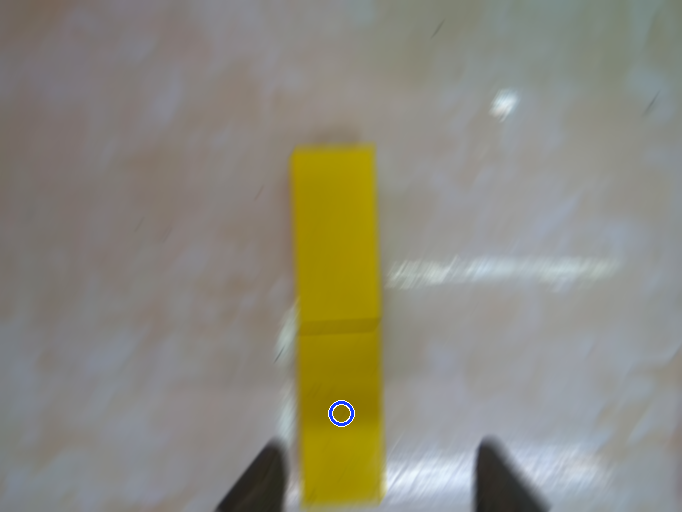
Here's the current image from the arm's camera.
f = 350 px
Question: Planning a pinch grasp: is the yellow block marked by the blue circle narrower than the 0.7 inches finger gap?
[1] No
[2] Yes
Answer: [1]

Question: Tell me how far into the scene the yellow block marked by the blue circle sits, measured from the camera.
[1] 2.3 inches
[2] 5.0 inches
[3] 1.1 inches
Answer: [2]

